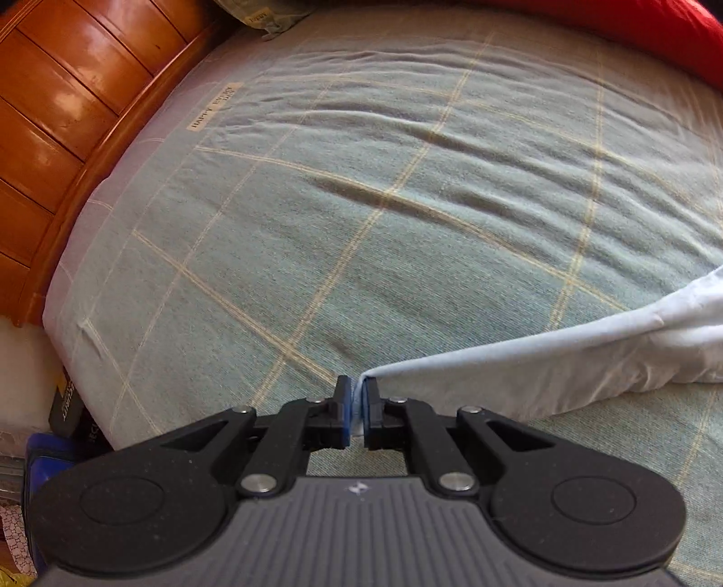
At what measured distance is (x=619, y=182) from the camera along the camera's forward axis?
219 millimetres

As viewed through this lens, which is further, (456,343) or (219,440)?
(456,343)

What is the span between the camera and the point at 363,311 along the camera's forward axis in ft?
0.807

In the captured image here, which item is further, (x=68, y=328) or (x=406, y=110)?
(x=68, y=328)

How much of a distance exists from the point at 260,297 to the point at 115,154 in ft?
1.939

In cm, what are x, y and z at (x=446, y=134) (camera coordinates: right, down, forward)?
(8.4, -16.2, 28.3)

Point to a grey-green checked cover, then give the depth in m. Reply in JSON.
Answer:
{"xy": [361, 203], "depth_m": 0.279}

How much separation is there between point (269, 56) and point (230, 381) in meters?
0.552

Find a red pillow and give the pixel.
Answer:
(654, 32)

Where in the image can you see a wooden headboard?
(68, 90)

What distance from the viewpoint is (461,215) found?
250 mm

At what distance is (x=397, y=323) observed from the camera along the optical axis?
0.236 m

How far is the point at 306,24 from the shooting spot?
490mm

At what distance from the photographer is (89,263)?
1.353 ft

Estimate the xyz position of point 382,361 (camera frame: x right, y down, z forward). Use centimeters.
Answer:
(1.7, 3.8, 23.0)

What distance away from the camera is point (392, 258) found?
253 millimetres

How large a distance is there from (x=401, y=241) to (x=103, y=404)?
385 mm

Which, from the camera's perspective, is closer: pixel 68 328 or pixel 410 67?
pixel 410 67

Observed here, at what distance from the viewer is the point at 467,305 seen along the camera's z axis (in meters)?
0.225

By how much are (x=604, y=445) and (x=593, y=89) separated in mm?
370
